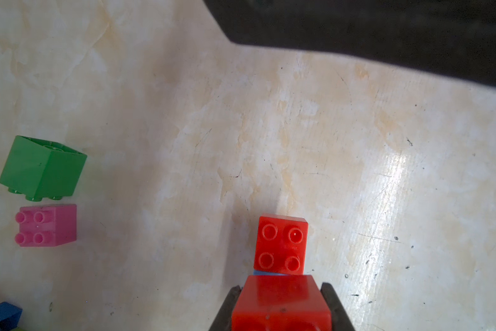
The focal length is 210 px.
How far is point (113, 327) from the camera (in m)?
0.195
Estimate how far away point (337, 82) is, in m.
0.194
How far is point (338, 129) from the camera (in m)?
0.194
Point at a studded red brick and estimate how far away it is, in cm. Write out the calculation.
Pixel: (281, 244)
Endpoints: (256, 241), (305, 247)
Size in pixels = sqrt((305 - 256)^2 + (247 - 241)^2) = 49 px
True size: about 3.1 cm
Depth = focal length * true size / size in pixels = 210 * 3.1 / 49 = 13.3 cm
